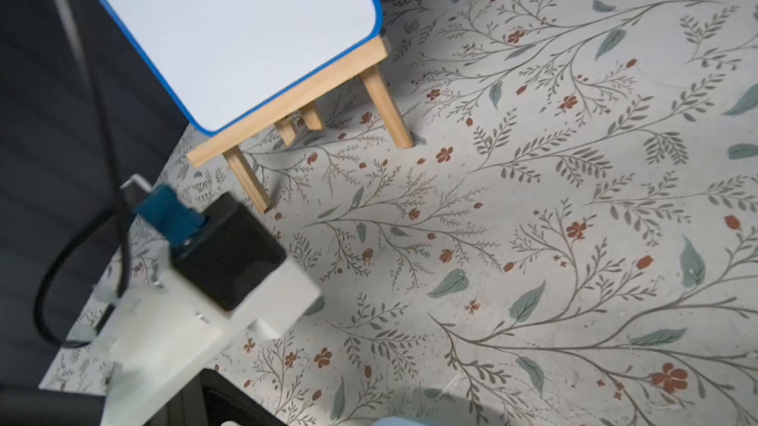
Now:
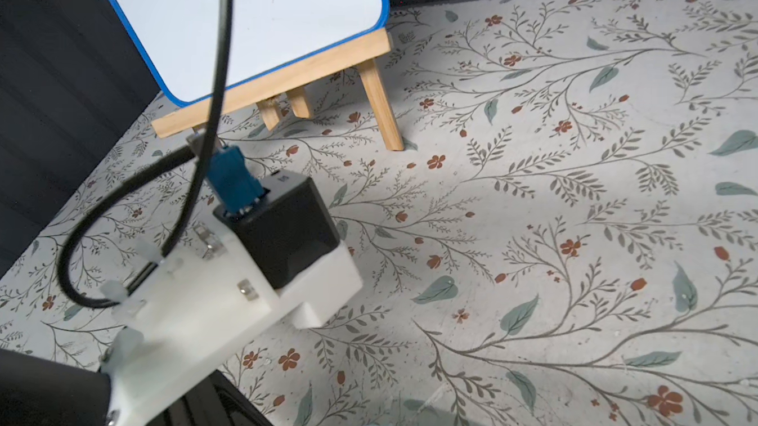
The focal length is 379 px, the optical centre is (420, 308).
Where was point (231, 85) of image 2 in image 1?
[245, 112]
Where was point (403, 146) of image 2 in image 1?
[412, 142]
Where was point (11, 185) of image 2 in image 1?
[83, 219]
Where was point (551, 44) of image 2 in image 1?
[555, 12]
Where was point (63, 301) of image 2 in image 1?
hidden
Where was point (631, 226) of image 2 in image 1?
[637, 202]
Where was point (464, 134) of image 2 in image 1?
[470, 122]
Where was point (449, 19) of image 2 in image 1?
[452, 0]
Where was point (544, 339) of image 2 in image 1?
[551, 324]
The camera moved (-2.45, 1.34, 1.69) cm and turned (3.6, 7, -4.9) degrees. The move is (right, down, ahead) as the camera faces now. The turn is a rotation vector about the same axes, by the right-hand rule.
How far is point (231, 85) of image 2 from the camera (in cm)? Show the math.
Match in image 1: (245, 112)
Lens distortion: small, but non-square pixels can throw off triangulation
Depth ≈ 32.2 cm
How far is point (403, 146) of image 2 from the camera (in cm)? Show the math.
Match in image 1: (412, 142)
Lens distortion: small, but non-square pixels can throw off triangulation
Depth ≈ 35.8 cm
